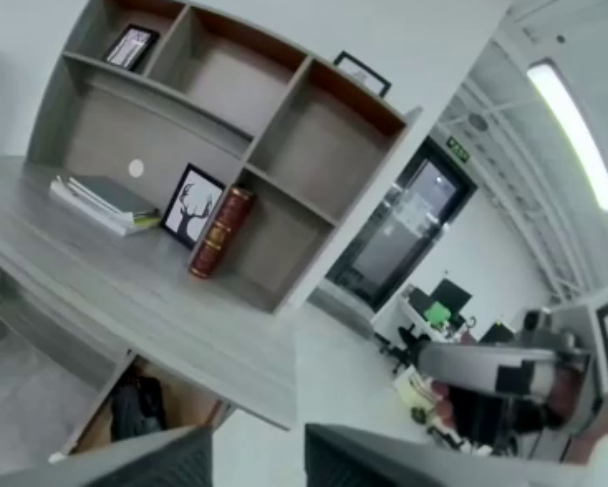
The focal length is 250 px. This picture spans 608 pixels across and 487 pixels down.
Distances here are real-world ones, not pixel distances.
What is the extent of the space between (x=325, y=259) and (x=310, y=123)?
379 mm

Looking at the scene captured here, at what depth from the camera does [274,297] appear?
2.435 feet

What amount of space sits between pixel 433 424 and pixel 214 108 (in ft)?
11.824

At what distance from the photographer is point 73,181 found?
0.498 m

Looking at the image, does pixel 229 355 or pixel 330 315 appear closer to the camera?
pixel 229 355

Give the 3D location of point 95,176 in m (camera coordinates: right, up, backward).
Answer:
(-0.604, 0.241, -0.604)

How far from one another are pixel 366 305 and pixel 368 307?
0.038 m

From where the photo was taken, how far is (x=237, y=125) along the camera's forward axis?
54.3 centimetres

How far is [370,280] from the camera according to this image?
13.189 feet

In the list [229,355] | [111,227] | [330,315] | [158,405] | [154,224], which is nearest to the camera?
[158,405]

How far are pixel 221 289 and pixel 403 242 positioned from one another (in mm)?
3779

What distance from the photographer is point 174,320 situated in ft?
1.239

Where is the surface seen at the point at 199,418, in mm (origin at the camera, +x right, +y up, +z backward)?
(-188, -326, -364)

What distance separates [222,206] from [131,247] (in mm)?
230

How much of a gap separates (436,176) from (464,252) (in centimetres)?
130.1

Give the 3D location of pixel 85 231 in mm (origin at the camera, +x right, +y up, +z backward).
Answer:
(-460, 54, -420)

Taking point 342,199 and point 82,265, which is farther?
point 342,199

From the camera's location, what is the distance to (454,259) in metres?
3.997

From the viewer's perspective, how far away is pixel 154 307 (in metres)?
0.373

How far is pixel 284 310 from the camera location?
712mm

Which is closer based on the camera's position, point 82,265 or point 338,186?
point 82,265

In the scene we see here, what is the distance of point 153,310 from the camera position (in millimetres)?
363

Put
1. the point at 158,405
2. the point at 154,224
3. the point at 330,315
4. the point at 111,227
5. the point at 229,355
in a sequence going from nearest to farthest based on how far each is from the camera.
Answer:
the point at 158,405 → the point at 229,355 → the point at 111,227 → the point at 154,224 → the point at 330,315
